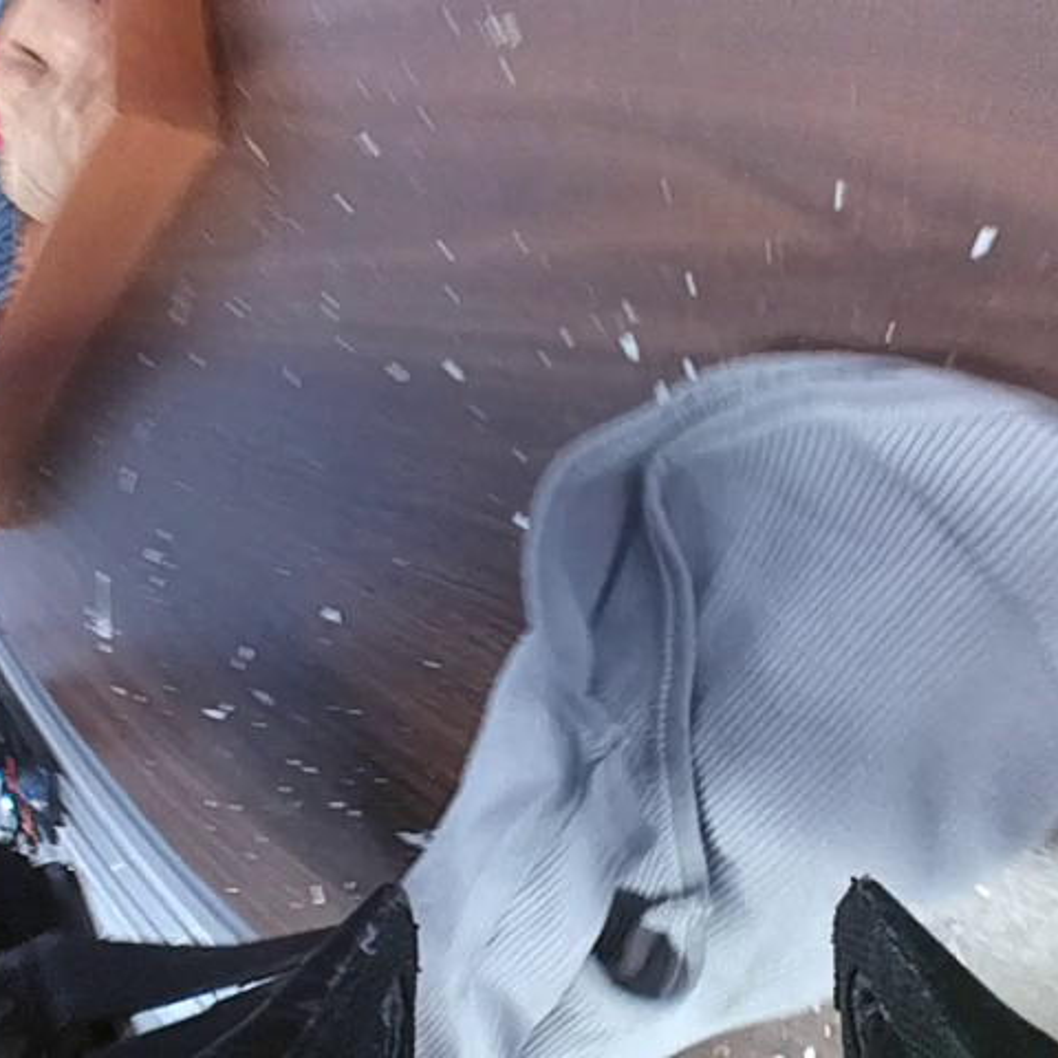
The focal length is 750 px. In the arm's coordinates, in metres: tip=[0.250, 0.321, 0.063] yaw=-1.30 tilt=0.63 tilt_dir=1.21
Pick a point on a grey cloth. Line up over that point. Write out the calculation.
Grey cloth: pixel (860, 607)
Going straight down, the gripper lands at: (736, 817)
Error right in the picture ~ 0.019 m
Error up in the picture ~ 0.038 m
Picture right, in the arm's axes = (cos(yaw), sin(yaw)) = (cos(-1.30), sin(-1.30)) = (0.267, -0.964)
Picture up, in the arm's axes = (-sin(yaw), cos(yaw)) = (0.964, 0.267)
Move = error right * picture right + error up * picture up = 0.019 * (0.267, -0.964) + 0.038 * (0.964, 0.267) = (0.042, -0.008) m
Goal = tip + move = (0.250, 0.321) + (0.042, -0.008) = (0.292, 0.313) m
Distance to move = sqrt(0.042**2 + (-0.008)**2) = 0.043 m
Lined up before the move (within 0.02 m)? 0.043 >= 0.02, so no
